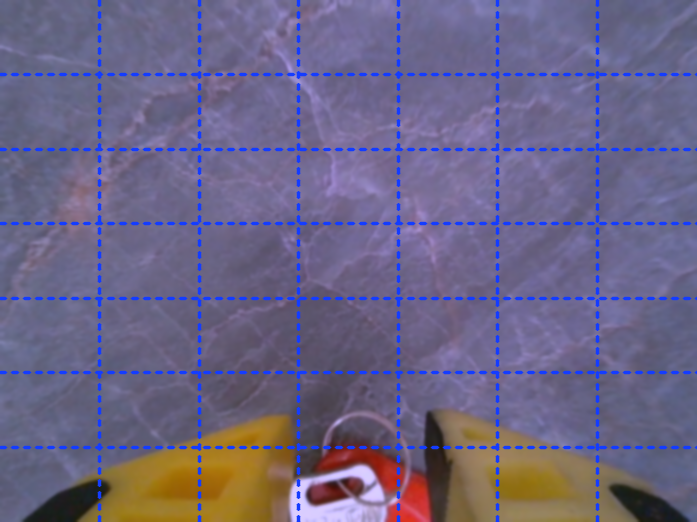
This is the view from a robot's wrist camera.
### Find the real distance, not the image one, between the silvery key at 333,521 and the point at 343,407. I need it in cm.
2.9 centimetres

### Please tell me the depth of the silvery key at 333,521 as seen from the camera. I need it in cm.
12.0 centimetres

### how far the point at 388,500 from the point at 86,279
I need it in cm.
9.5 centimetres

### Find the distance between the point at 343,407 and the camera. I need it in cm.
12.4 centimetres

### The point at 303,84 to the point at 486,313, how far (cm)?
7.8 centimetres

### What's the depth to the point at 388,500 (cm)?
12.0 centimetres

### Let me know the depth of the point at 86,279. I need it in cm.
11.5 centimetres

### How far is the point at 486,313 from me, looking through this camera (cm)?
12.8 centimetres

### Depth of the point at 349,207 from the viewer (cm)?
12.3 centimetres

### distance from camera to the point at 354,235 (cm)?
12.3 centimetres

